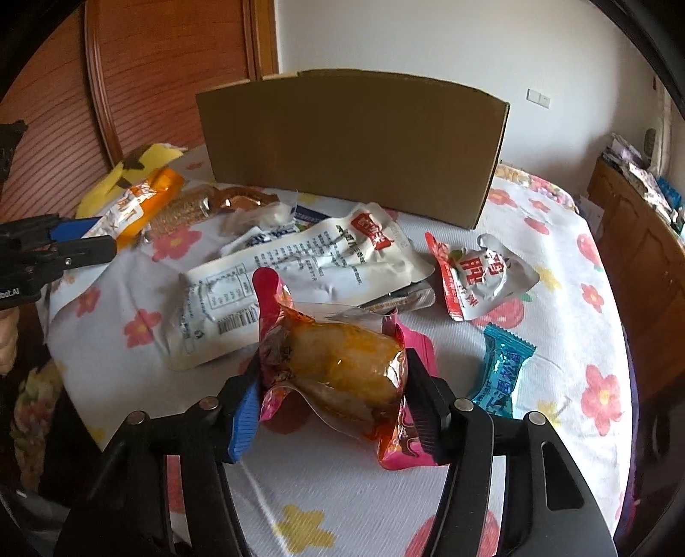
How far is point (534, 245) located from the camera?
0.663 feet

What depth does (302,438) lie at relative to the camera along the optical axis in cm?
10.8

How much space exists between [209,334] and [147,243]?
156 millimetres

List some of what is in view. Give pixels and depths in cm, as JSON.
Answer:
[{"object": "large white packet", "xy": [299, 274], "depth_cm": 14.5}, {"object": "box", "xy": [351, 145], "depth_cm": 19.9}, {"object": "red-white pouch", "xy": [475, 274], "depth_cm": 16.3}, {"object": "orange-brown snack", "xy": [343, 364], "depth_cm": 8.4}, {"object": "flowered tablecloth", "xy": [556, 256], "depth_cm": 19.3}, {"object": "blue candy wrapper", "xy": [504, 372], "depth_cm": 10.8}]

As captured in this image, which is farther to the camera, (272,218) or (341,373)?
(272,218)

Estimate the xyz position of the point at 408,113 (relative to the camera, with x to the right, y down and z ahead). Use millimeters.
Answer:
(54, -126, 161)

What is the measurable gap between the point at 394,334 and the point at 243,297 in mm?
89

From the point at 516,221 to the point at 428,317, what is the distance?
18.1 centimetres

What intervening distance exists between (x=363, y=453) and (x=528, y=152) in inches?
80.17

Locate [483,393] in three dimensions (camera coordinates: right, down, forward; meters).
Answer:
(0.071, 0.052, 0.104)

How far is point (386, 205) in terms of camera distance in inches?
9.15

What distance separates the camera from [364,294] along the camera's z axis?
14.7 cm

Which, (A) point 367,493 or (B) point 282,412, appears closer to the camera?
(A) point 367,493

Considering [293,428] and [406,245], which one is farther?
[406,245]

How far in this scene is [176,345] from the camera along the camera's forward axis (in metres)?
0.135

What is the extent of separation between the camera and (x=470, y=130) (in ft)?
0.494

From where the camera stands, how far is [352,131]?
0.621 ft

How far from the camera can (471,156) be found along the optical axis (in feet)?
0.543
